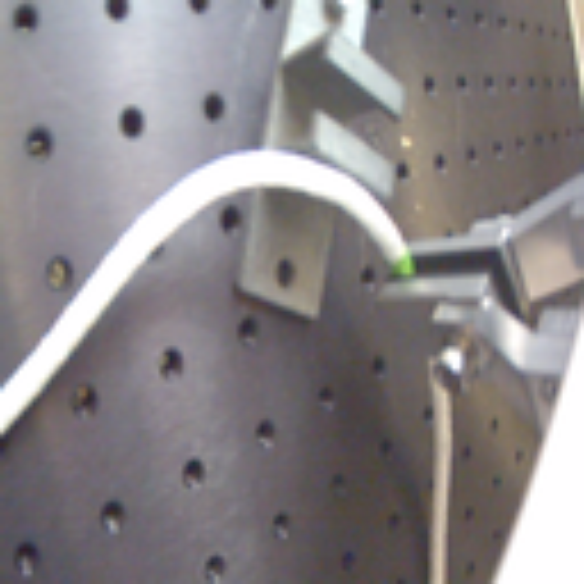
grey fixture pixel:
[298, 234]
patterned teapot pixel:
not in the image
